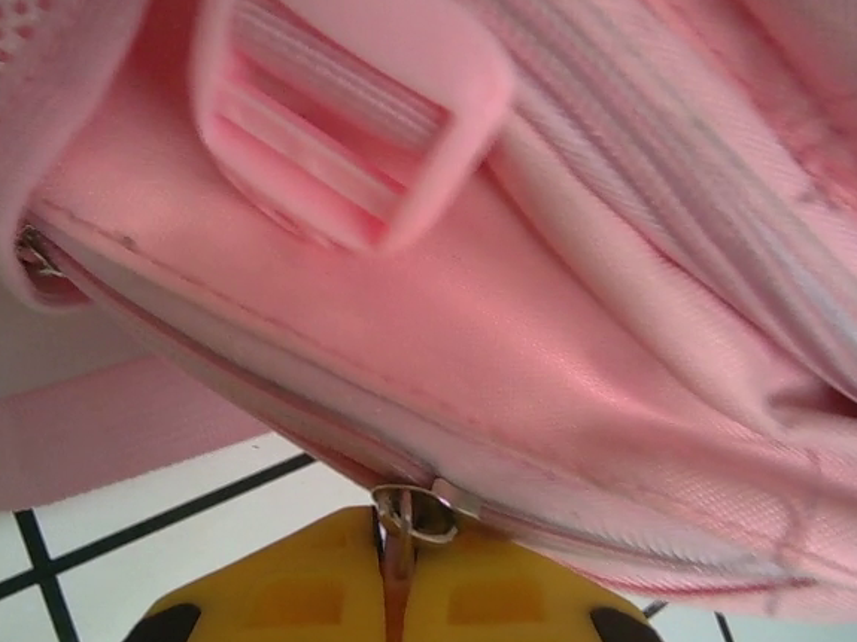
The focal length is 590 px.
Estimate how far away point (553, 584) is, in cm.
6.8
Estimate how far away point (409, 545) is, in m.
0.068
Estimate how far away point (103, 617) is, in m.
0.144
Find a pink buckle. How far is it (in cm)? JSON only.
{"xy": [355, 200], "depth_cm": 6.1}
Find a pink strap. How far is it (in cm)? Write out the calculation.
Location: (20, 452)
Edge pixels: (67, 381), (88, 489)
Size in the image = √((88 − 67)² + (489 − 381)²) = 110 px
True size ≈ 2.8 cm
Depth = focal length × true size ÷ size in the image = 590 × 2.8 ÷ 110 = 15.0 cm
